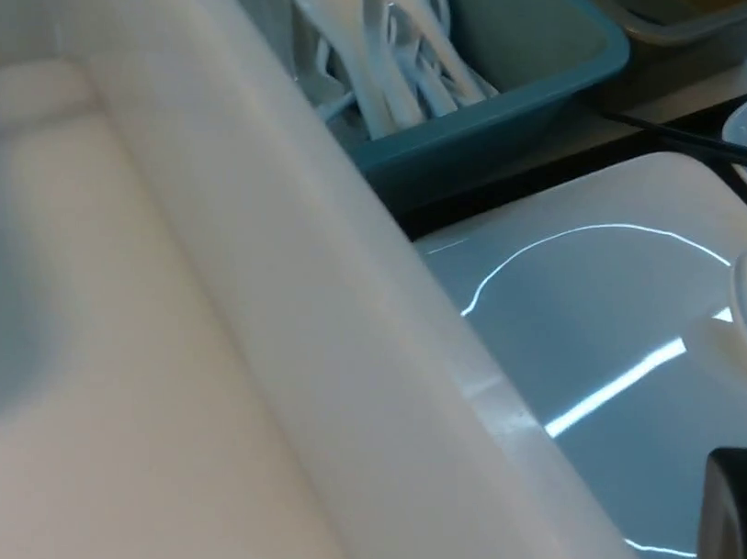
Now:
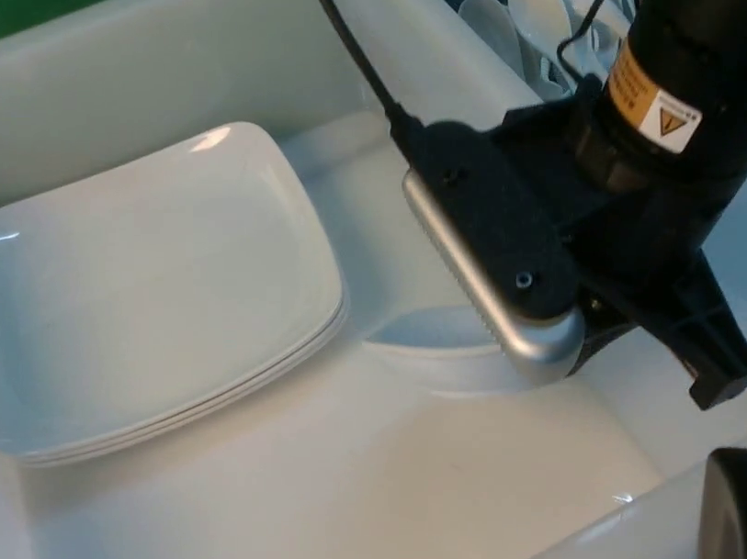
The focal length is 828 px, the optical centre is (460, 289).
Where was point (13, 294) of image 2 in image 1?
out of view
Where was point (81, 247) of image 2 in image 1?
out of view
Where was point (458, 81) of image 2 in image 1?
[188, 51]
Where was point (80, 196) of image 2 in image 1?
out of view
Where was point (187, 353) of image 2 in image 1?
out of view
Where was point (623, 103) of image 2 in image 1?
moved
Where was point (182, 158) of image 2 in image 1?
out of view
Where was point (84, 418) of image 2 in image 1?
out of view
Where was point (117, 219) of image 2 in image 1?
out of view
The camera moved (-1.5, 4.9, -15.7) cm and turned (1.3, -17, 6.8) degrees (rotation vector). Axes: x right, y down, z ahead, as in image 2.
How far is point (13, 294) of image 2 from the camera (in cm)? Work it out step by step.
In image 1: out of view, so can't triangulate
Estimated depth ≈ 57.5 cm
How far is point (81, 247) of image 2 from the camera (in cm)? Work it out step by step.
In image 1: out of view, so can't triangulate
Estimated depth ≈ 60.7 cm
